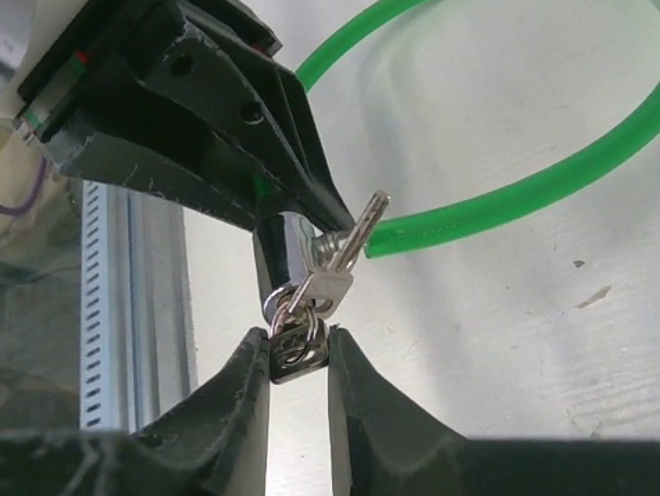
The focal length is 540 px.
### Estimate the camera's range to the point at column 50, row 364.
around 50.6 centimeters

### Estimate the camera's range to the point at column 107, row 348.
around 40.3 centimeters

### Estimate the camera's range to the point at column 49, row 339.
around 52.5 centimeters

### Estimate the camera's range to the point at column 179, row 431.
around 7.7 centimeters

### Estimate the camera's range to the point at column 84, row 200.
around 49.1 centimeters

